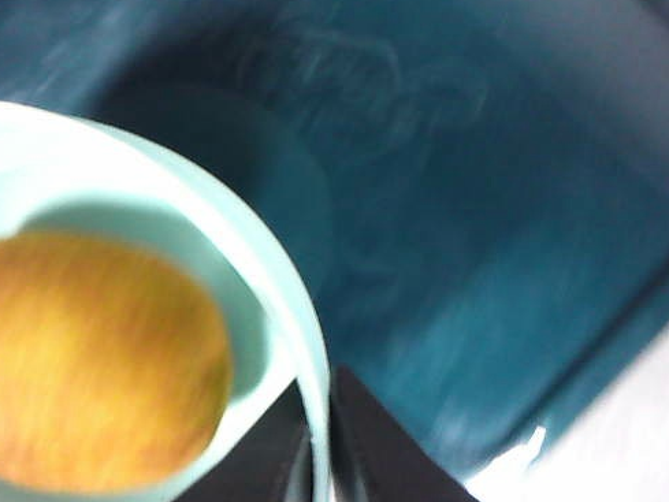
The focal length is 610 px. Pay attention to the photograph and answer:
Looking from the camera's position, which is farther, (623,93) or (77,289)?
(623,93)

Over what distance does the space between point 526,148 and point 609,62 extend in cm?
3.3

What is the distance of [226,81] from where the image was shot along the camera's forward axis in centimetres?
17.8

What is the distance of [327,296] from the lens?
0.195 m

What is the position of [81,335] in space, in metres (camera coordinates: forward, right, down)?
(0.120, -0.049, 0.017)

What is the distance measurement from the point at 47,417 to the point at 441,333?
12.0 cm

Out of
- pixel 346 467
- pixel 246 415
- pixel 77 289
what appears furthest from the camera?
pixel 246 415

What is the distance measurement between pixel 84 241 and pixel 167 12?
0.260 ft

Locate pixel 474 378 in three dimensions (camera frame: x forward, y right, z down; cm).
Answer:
(20.4, 4.6, 4.2)

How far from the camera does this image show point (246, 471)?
3.29 inches

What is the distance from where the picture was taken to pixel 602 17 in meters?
0.175

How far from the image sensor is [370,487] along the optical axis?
0.081m

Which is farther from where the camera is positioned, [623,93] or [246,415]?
[623,93]

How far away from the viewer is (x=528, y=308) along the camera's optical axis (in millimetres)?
198

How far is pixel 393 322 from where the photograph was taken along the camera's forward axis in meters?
0.198

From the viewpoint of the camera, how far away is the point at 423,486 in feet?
0.263

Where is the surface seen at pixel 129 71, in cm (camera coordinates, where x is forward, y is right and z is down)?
(17.7, -5.9, -5.2)

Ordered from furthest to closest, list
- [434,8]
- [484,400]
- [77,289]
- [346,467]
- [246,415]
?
[484,400] → [434,8] → [246,415] → [77,289] → [346,467]

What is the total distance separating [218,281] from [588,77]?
122mm

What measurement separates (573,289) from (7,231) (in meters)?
0.160

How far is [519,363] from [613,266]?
0.139ft

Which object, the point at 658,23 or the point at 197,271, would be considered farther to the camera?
the point at 658,23

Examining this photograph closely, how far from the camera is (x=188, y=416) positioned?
0.129 meters
